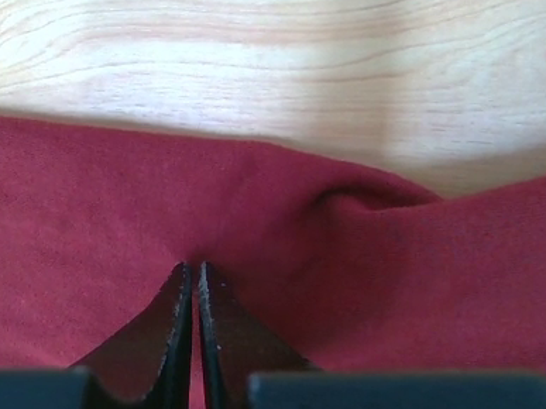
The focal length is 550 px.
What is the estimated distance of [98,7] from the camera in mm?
134

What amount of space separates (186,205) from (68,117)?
1.63 inches

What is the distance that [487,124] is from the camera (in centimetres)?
12.9

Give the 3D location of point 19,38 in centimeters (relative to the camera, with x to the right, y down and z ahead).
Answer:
(-6.8, -4.5, 14.0)

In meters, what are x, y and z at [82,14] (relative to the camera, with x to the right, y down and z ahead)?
(-0.049, -0.049, 0.135)

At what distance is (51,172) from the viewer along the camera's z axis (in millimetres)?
145

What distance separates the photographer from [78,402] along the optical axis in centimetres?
3.5

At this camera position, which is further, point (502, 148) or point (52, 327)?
point (52, 327)

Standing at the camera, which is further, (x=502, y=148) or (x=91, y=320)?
(x=91, y=320)

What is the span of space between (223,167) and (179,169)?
1.2cm

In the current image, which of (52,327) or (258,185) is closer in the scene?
(258,185)

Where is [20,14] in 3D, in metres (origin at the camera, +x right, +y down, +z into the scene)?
(-0.067, -0.051, 0.138)

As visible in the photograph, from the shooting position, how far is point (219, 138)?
5.48 inches

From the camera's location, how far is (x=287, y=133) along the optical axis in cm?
13.6

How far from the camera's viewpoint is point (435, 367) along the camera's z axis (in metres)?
0.143

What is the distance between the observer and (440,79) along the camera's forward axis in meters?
0.128

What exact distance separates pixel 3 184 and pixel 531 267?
5.41 inches

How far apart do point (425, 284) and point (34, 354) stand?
0.382 ft

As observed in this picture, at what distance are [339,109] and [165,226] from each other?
0.176ft

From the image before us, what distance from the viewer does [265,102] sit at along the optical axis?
13.5 cm

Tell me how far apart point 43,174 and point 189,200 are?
0.143 feet
